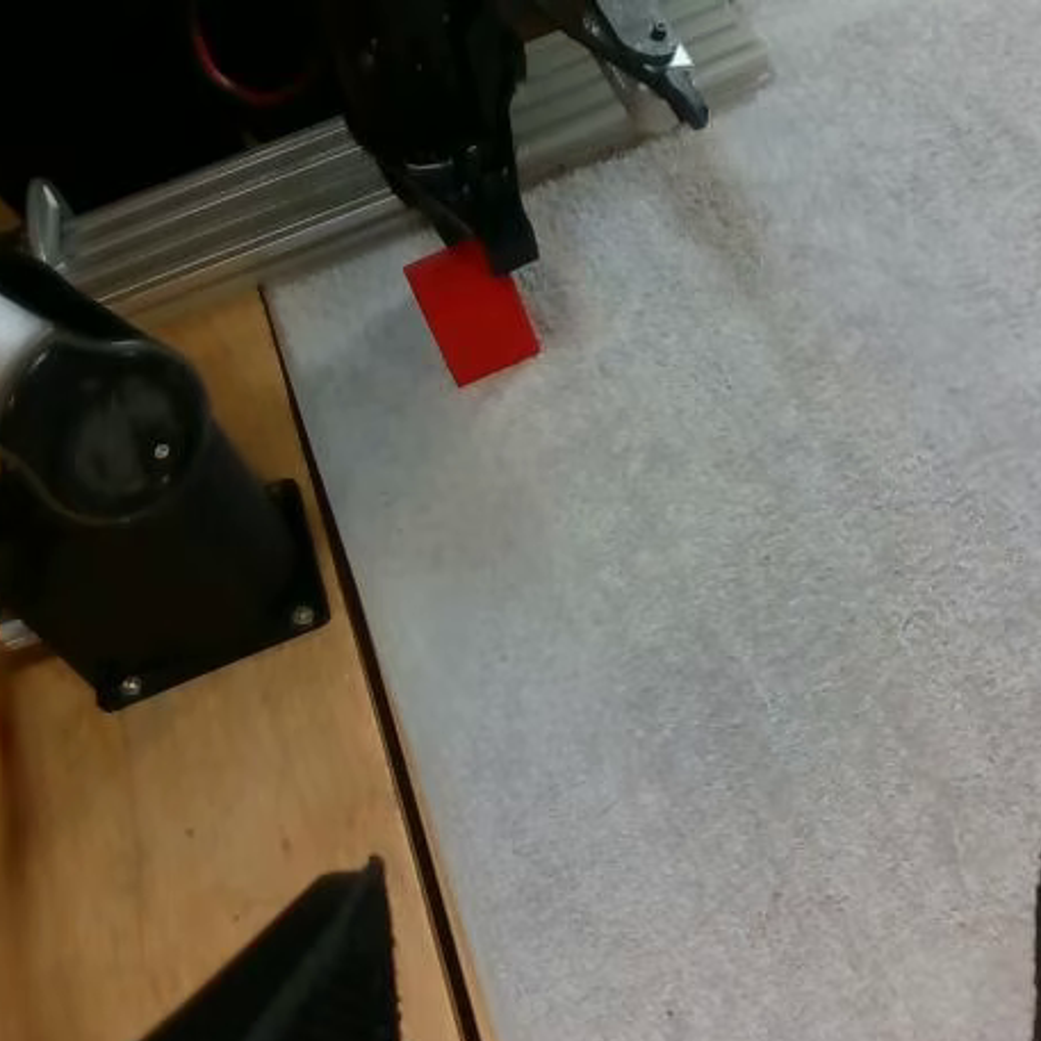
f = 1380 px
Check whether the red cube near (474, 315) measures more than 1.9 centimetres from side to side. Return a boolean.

True

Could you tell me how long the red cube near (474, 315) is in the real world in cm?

5.6 centimetres.

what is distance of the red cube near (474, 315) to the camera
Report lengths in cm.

56.5 centimetres.

